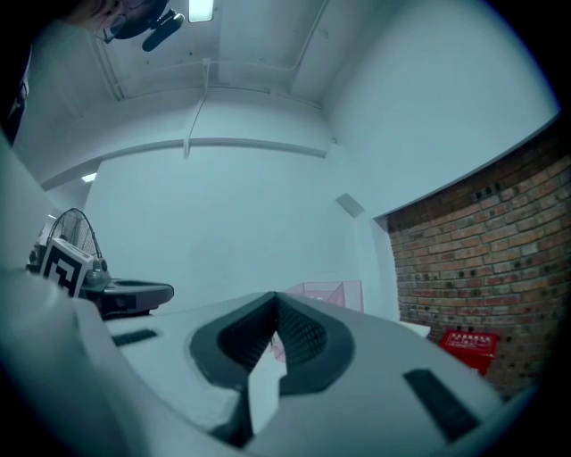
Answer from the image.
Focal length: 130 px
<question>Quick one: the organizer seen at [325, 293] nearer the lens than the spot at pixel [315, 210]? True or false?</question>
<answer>True.</answer>
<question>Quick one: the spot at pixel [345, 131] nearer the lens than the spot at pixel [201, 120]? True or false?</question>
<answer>False.</answer>
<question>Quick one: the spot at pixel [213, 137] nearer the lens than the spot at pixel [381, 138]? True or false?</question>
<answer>False.</answer>
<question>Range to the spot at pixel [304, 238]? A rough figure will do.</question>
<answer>91 cm.</answer>
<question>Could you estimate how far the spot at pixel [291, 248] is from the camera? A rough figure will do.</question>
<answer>86 cm.</answer>
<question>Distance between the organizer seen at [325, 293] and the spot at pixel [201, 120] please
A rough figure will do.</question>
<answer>160 cm.</answer>
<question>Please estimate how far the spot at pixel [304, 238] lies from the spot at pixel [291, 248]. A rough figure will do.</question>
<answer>12 cm.</answer>
